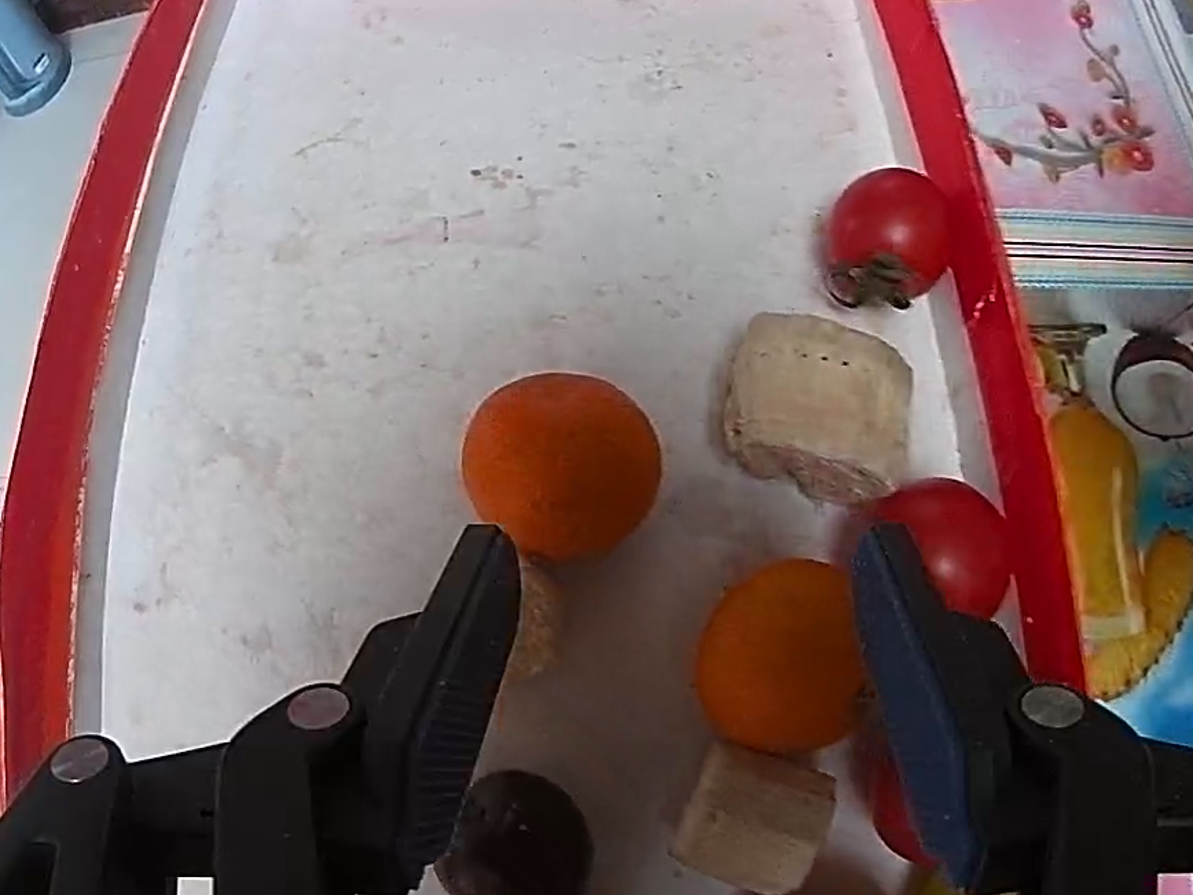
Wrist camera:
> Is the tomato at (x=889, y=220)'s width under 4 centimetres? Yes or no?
yes
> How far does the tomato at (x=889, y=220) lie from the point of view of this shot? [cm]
Somewhere near 17.6 centimetres.
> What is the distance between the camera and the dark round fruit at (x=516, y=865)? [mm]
115 millimetres or so.
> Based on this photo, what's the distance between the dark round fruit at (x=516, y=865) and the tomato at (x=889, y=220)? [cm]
It's about 14.4 centimetres.
